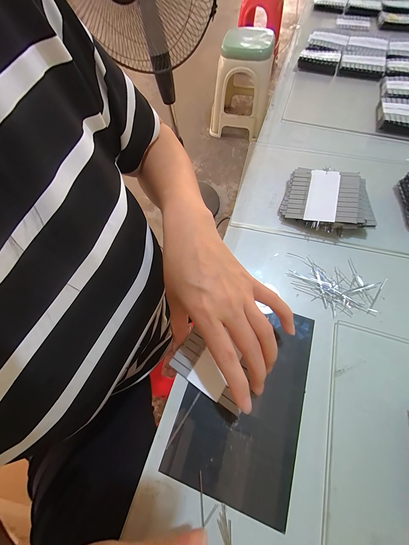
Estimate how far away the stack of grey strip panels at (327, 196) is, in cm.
28.1
